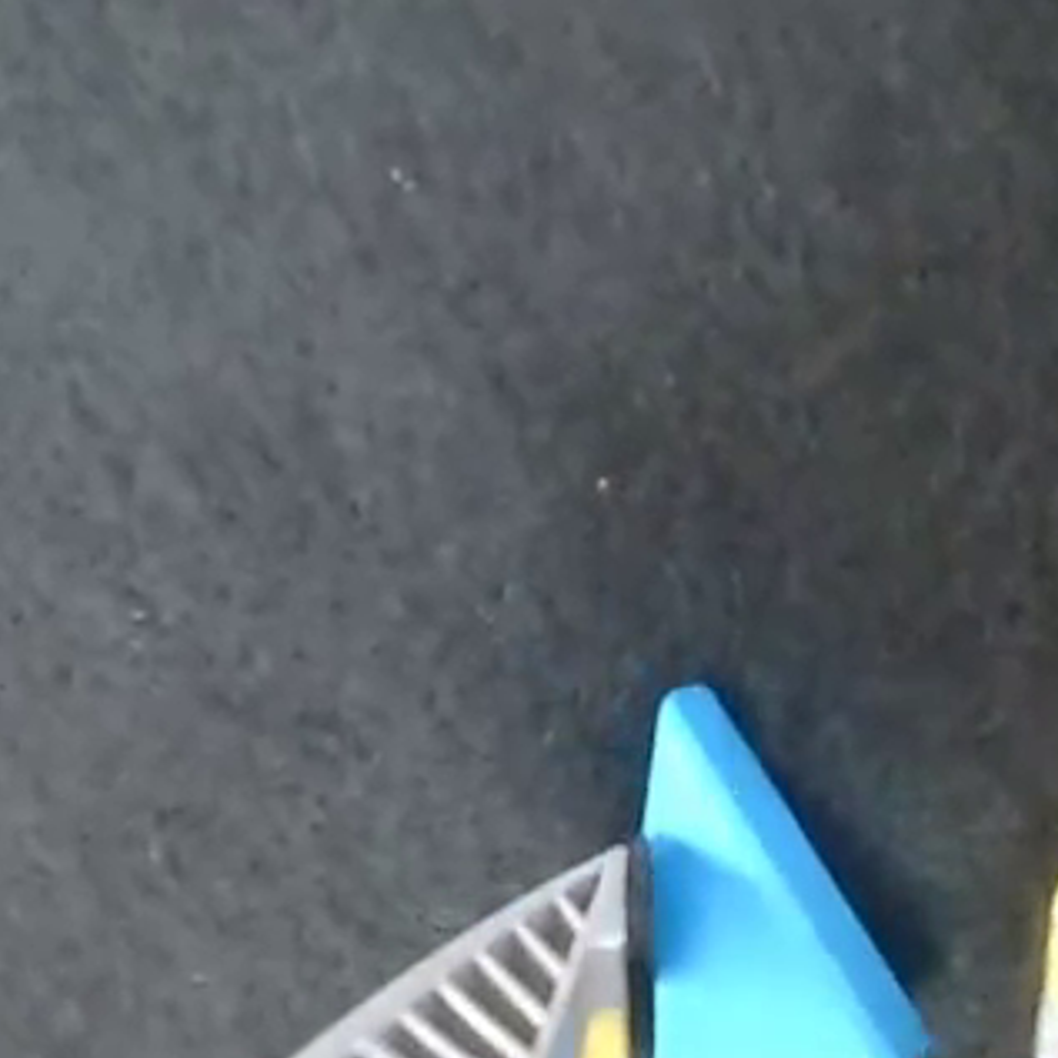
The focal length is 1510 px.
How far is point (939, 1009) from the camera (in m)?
0.114
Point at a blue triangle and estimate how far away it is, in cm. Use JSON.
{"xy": [785, 1022], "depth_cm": 11.2}
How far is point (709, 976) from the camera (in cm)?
11.4
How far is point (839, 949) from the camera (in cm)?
11.1
